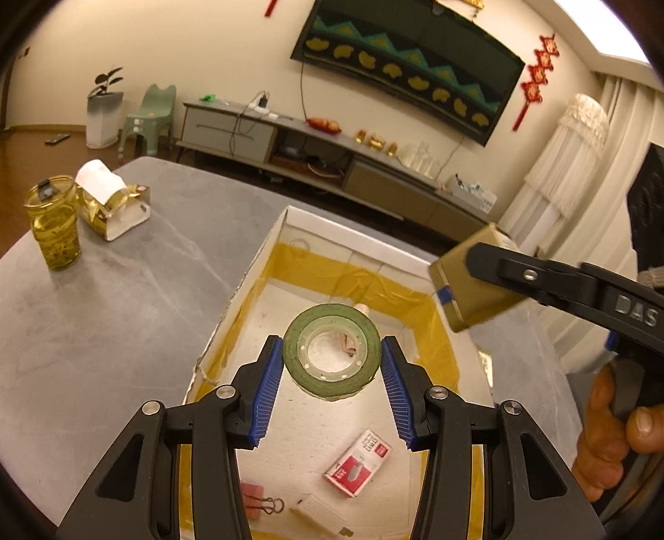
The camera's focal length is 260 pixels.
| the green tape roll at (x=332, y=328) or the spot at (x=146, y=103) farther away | The spot at (x=146, y=103). |
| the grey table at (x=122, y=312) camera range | 224 mm. |
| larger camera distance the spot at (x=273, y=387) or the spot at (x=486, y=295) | The spot at (x=486, y=295). |
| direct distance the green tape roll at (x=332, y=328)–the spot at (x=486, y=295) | 83 mm. |
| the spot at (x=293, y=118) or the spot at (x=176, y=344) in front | The spot at (x=176, y=344). |
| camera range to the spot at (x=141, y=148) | 1346 mm. |
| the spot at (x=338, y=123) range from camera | 1543 mm. |
